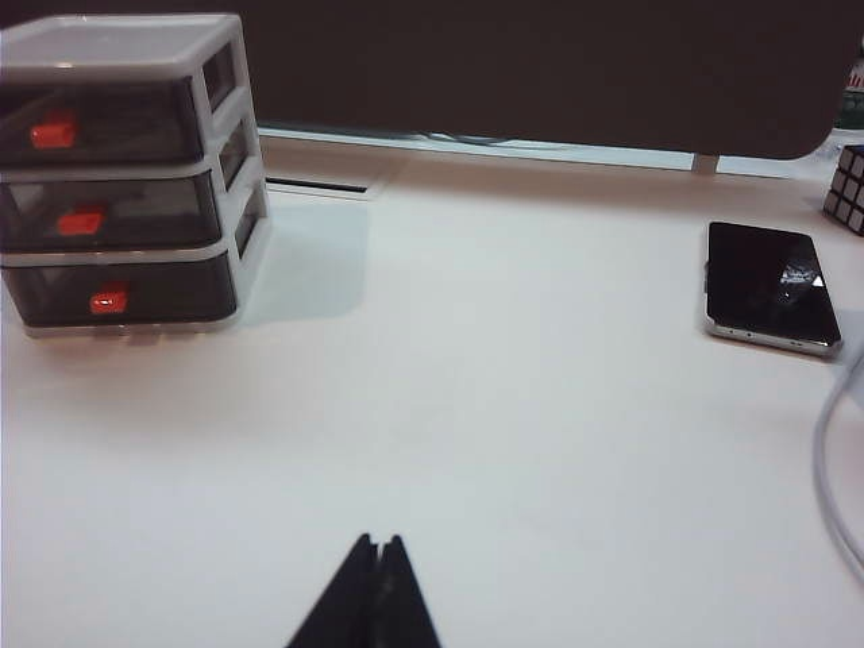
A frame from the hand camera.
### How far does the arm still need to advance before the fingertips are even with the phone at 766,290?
Along where the gripper points, the separation between its tips and the phone at 766,290 is 0.299m.

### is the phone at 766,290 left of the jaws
no

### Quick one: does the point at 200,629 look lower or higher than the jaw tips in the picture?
In the picture, the point at 200,629 appears lower than the jaw tips.

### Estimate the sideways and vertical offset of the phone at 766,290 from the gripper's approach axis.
The sideways and vertical offset from the gripper's axis to the phone at 766,290 is 0.217m right and 0.113m down.

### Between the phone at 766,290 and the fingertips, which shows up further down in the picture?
The fingertips are further down in the picture.

